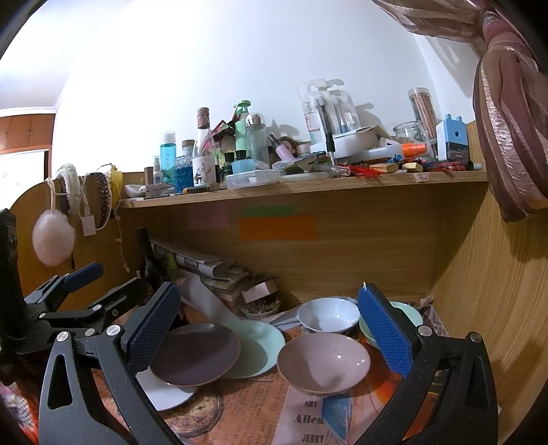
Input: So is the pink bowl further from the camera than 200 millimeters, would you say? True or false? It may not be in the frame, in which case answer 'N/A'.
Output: True
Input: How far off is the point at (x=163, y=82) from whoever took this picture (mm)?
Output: Around 575 millimeters
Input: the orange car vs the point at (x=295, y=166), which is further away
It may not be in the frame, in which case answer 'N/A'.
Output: N/A
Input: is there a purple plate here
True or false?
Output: True
